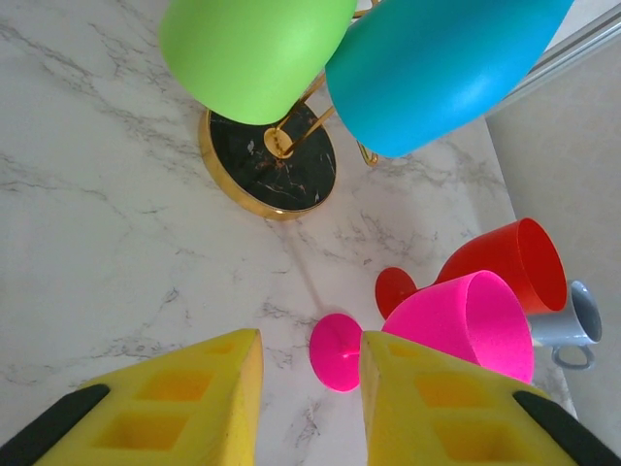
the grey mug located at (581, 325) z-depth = 551 mm
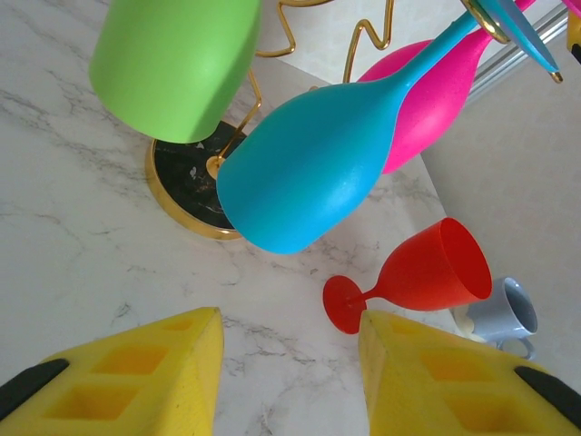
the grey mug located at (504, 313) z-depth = 514 mm
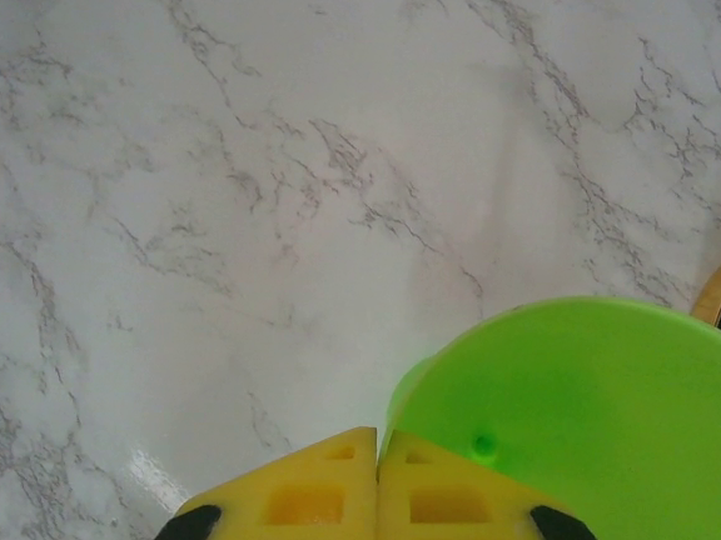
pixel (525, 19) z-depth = 270 mm
